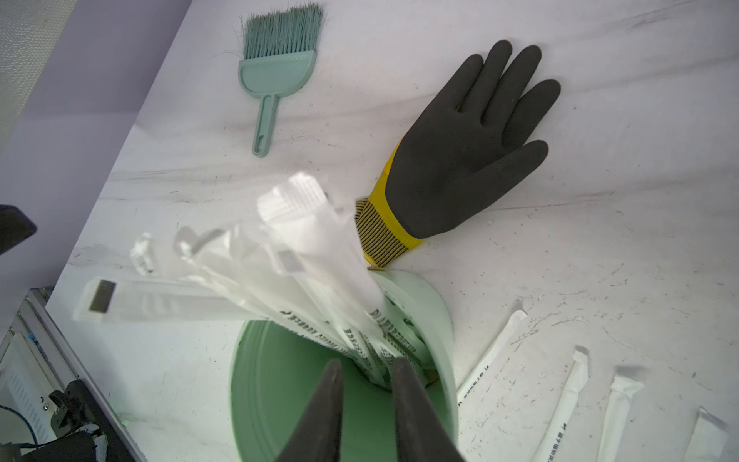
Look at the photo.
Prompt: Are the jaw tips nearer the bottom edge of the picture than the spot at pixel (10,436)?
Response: No.

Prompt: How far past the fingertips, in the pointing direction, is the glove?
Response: Roughly 18.1 cm.

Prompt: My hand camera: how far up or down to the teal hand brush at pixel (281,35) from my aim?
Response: 14.5 cm up in the wrist view.

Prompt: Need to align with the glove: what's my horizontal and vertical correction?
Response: Approximately 8.7 cm to the right and 3.1 cm up.

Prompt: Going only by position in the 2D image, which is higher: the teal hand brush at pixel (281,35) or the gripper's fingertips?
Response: In the 2D image, the teal hand brush at pixel (281,35) appears higher than the gripper's fingertips.

